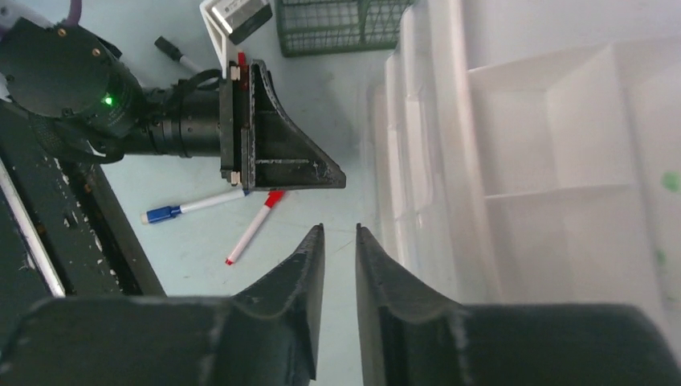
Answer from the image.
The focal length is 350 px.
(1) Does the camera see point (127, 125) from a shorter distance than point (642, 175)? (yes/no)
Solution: No.
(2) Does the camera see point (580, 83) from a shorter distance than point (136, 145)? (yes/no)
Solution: Yes.
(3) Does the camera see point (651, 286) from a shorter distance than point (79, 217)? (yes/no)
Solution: Yes.
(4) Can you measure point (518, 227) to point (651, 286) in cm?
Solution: 5.3 cm.
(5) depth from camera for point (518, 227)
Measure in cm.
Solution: 16.0 cm.
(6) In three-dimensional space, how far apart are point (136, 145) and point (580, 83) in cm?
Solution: 29.8 cm.
